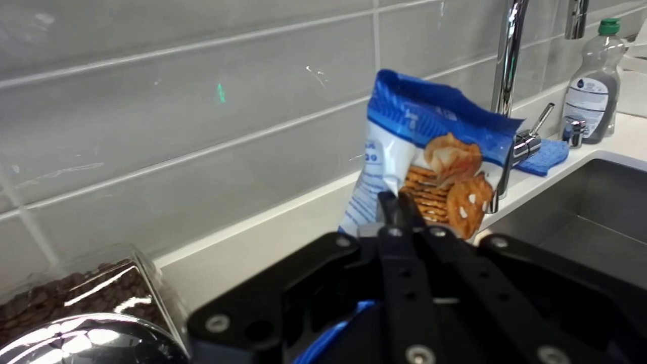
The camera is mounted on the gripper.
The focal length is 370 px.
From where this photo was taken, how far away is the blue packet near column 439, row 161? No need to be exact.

The camera is 169 mm from the blue packet near column 439, row 161.

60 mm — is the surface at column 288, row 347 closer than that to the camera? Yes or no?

No.

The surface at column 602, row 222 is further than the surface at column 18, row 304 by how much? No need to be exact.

About 525 mm.

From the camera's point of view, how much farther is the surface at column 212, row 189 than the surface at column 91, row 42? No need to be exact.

The surface at column 212, row 189 is farther by 111 mm.

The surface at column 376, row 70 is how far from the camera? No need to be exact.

Around 488 mm.

